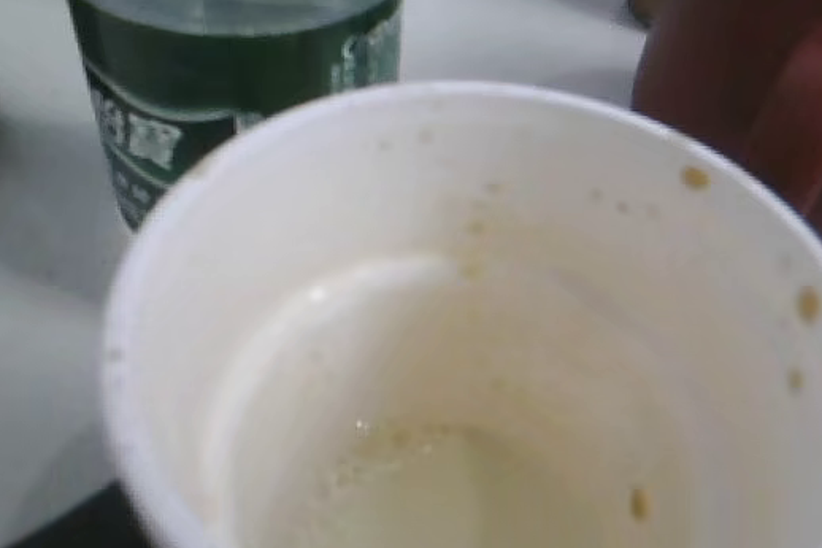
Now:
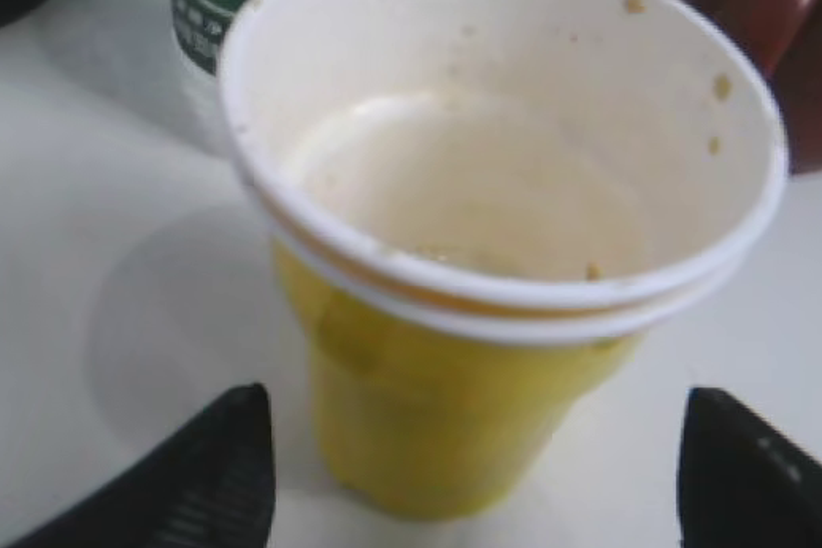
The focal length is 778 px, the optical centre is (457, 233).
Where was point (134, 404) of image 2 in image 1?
out of view
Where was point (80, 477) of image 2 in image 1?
out of view
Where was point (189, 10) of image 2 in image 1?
[132, 187]
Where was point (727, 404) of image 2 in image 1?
on the gripper
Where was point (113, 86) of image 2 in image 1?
[51, 265]
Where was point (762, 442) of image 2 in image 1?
on the gripper
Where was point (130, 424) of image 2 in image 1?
out of view
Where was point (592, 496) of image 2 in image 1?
out of view
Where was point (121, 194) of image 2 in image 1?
[67, 408]
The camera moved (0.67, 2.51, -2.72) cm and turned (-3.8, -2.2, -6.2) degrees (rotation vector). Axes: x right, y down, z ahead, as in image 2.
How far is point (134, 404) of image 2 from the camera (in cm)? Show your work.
Match in image 1: out of view, so can't triangulate
Depth by eye ≈ 15.0 cm
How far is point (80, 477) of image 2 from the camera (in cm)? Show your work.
Match in image 1: out of view, so can't triangulate
Depth by eye ≈ 14.0 cm
